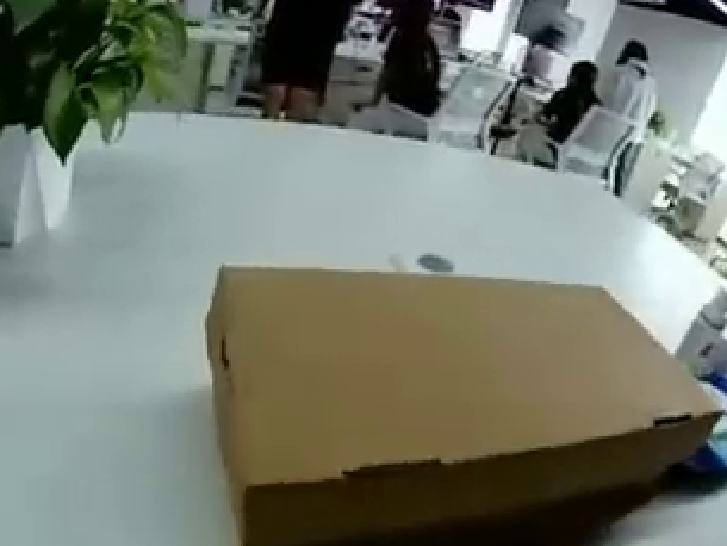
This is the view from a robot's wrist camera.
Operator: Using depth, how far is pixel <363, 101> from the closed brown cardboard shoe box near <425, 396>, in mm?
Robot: They're about 3048 mm apart.
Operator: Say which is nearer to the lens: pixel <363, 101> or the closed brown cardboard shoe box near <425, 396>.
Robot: The closed brown cardboard shoe box near <425, 396>.
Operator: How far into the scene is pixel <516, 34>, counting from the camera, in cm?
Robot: Approximately 365.9 cm.
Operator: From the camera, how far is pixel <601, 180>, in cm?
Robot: About 309.1 cm.
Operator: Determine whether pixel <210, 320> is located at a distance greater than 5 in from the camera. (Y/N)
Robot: Y
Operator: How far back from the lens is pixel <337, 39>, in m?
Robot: Estimated at 2.629 m.
